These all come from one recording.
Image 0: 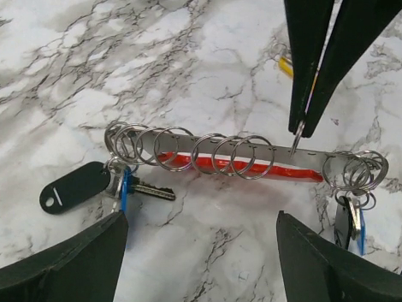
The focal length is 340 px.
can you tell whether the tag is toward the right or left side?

left

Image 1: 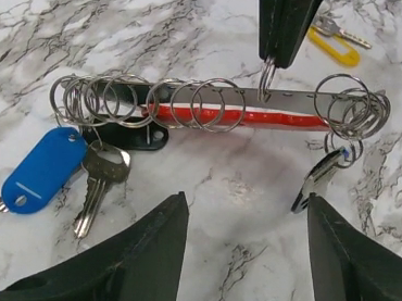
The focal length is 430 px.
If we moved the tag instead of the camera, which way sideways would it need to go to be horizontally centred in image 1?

left

